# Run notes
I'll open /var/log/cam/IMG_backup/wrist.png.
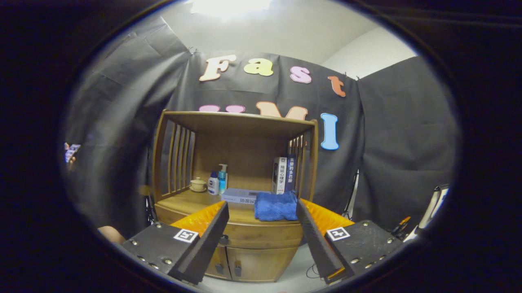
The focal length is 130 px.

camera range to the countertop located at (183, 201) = 438 mm
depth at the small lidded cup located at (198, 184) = 592 mm
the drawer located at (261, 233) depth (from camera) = 346 mm
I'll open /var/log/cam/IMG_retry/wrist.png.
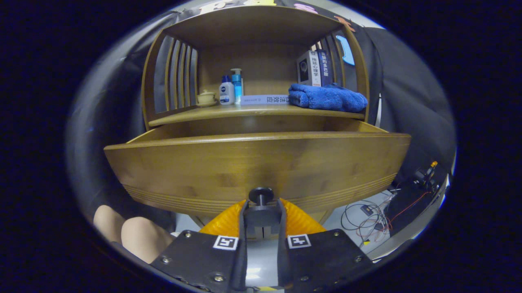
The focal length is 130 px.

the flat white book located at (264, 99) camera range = 395 mm
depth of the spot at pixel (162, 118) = 268 mm
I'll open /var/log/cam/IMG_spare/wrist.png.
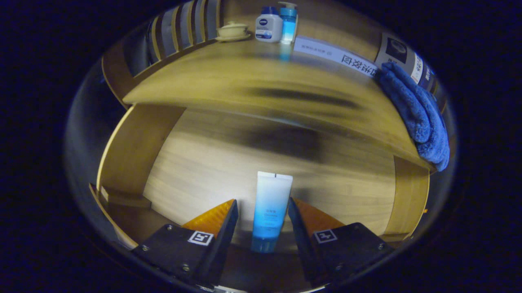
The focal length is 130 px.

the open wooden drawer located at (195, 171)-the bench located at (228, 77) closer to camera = the bench
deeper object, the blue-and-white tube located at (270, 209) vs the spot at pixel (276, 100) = the blue-and-white tube located at (270, 209)
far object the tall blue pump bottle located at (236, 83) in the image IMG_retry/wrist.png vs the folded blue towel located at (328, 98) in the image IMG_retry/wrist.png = the tall blue pump bottle
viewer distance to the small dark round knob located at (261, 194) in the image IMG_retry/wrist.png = 135 mm
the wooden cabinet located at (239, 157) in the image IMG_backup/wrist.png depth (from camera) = 720 mm
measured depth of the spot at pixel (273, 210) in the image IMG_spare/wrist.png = 119 mm
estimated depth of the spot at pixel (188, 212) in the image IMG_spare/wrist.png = 156 mm
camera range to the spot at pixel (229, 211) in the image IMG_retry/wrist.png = 107 mm
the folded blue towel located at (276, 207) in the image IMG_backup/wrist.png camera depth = 395 mm
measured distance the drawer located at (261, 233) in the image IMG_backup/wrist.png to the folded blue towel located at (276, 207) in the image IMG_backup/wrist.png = 119 mm
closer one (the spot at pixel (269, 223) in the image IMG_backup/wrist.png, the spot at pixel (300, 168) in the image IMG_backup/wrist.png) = the spot at pixel (269, 223) in the image IMG_backup/wrist.png
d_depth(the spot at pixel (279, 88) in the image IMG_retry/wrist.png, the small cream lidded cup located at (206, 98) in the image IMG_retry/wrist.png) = 85 mm
